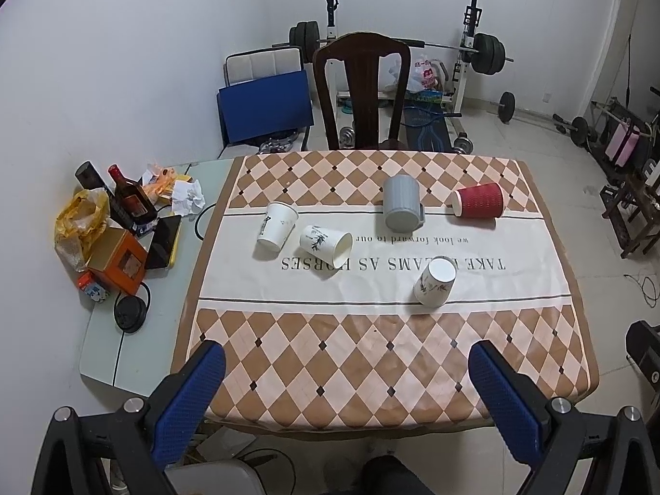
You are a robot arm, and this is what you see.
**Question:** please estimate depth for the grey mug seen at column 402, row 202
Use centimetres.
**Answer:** 59.9 centimetres.

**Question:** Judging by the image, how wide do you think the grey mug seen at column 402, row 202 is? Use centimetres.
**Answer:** 8.0 centimetres.

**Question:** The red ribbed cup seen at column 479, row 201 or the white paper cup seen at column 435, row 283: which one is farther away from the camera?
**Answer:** The red ribbed cup.

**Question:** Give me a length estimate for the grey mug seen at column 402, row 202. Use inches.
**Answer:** 5.2 inches.

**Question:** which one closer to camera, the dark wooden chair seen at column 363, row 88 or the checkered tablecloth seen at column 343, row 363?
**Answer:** The checkered tablecloth.

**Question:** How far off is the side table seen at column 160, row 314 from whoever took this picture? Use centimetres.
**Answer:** 54.7 centimetres.

